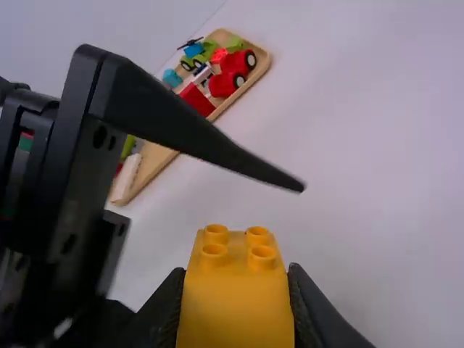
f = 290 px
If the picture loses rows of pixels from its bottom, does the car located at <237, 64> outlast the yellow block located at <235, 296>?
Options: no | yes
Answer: yes
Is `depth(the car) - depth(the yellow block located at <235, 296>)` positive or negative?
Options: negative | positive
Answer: positive
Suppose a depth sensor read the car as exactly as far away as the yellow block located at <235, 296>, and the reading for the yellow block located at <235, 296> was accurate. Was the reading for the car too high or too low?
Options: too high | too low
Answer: too low
